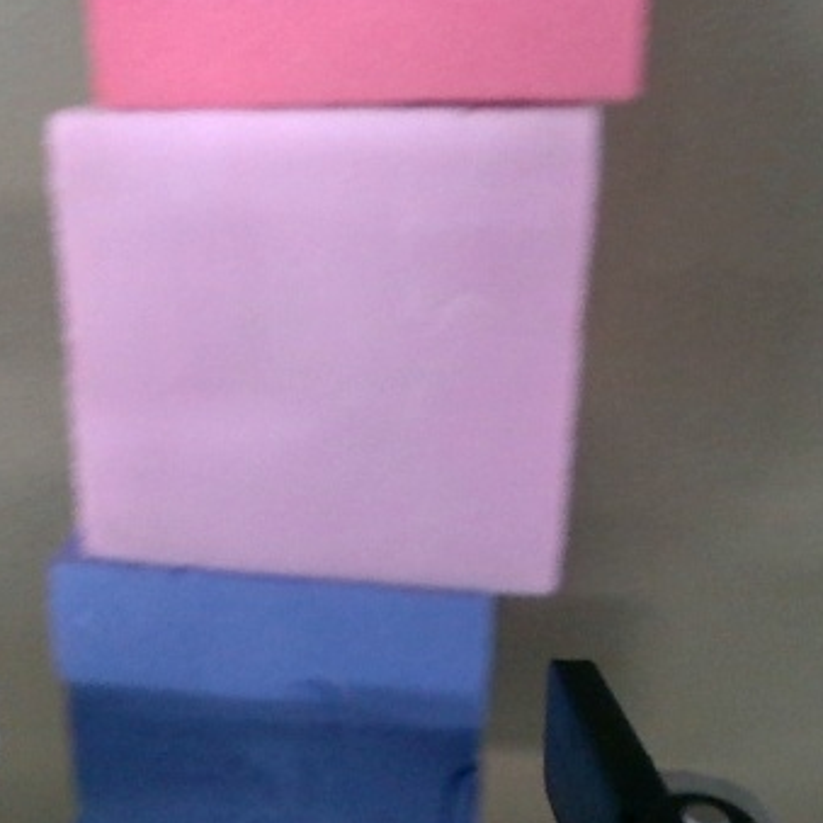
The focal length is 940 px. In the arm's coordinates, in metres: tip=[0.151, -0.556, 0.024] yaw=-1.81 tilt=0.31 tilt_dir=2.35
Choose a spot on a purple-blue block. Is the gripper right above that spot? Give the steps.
Purple-blue block: at (275, 765)
Going straight down, the gripper lands at: (271, 706)
Offset right in the picture ≈ 0.007 m
Offset up in the picture ≈ 0.016 m, ignoring height (the point only appears below the landing spot because of the viewpoint)
Picture right, in the arm's axes = (cos(yaw), sin(yaw)) = (cos(-1.81), sin(-1.81)) = (-0.237, -0.972)
Picture up, in the arm's axes = (-sin(yaw), cos(yaw)) = (0.972, -0.237)
Move = offset right × picture right + offset up × picture up = 0.007 × (-0.237, -0.972) + 0.016 × (0.972, -0.237) = (0.014, -0.011) m
Target = tip + move = (0.151, -0.556) + (0.014, -0.011) = (0.165, -0.567) m
Length of the move = √(0.014² + (-0.011)²) = 0.018 m
Lined up (within 0.02 m)? 0.018 < 0.02, so yes
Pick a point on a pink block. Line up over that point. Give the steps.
Pink block: at (324, 341)
Going straight down, the gripper lands at: (271, 706)
Offset right in the picture ≈ 0.015 m
Offset up in the picture ≈ 0.078 m
Picture right, in the arm's axes = (cos(yaw), sin(yaw)) = (cos(-1.81), sin(-1.81)) = (-0.237, -0.972)
Picture up, in the arm's axes = (-sin(yaw), cos(yaw)) = (0.972, -0.237)
Move = offset right × picture right + offset up × picture up = 0.015 × (-0.237, -0.972) + 0.078 × (0.972, -0.237) = (0.072, -0.033) m
Target = tip + move = (0.151, -0.556) + (0.072, -0.033) = (0.223, -0.589) m
Length of the move = √(0.072² + (-0.033)²) = 0.079 m
Lined up before moving (within 0.02 m)? 0.079 ≥ 0.02, so no
